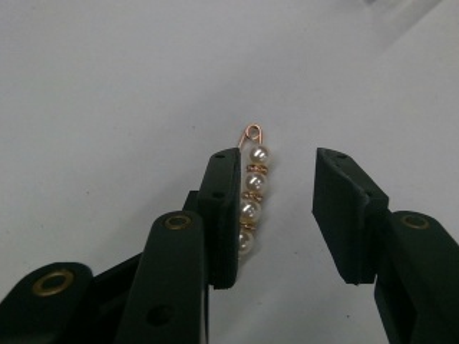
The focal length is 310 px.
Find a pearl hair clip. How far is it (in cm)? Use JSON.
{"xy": [256, 181], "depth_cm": 14.7}
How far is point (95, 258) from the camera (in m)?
0.142
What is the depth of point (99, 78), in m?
0.164
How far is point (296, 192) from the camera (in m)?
0.149
